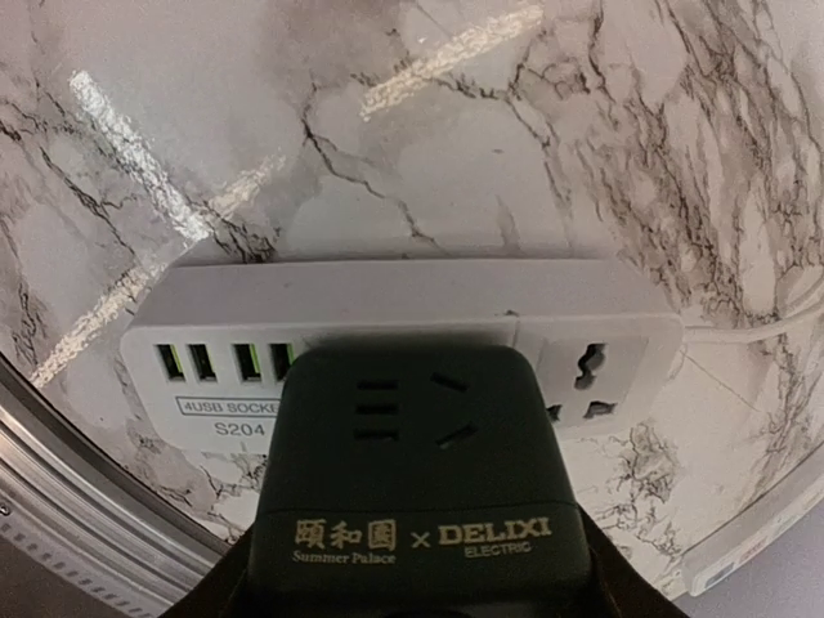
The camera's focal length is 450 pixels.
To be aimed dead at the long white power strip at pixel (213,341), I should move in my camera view up.
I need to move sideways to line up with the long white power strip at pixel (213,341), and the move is 47 mm to the left.
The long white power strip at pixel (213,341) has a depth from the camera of 101 mm.
